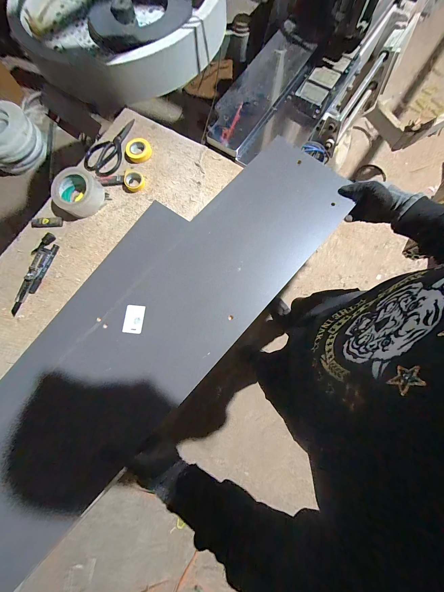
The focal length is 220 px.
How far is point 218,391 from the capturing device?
1.384m

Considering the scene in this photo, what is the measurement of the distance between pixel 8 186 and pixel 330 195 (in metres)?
2.073

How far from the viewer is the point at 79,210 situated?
22.82 inches

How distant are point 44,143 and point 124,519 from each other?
8.352 ft

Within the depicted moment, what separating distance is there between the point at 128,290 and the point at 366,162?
235.7 cm

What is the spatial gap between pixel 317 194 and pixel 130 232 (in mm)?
464

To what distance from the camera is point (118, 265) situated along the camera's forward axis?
20.40 inches

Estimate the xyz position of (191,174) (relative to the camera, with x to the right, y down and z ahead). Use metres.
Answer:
(-0.083, -0.330, 0.609)

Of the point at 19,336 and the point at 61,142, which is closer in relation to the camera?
the point at 19,336

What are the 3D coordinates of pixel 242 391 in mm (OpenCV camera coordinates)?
(132, 602, 1419)

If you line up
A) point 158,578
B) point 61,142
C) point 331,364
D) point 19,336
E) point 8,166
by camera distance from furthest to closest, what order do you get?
1. point 61,142
2. point 8,166
3. point 158,578
4. point 19,336
5. point 331,364

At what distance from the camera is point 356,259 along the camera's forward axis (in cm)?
158.6

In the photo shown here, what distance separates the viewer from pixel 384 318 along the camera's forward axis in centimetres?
26.8

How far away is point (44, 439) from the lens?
44.6 cm

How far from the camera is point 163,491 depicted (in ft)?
1.274

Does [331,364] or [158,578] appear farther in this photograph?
[158,578]

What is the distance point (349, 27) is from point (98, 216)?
0.903 m

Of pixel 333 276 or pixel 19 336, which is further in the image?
pixel 333 276

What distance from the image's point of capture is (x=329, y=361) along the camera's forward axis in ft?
0.960

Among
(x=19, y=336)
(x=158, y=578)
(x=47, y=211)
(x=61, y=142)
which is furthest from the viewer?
(x=61, y=142)

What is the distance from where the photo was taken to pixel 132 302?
0.513 metres

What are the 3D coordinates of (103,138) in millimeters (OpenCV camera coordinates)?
(-339, -452, 644)

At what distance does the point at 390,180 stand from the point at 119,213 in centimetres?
223.8
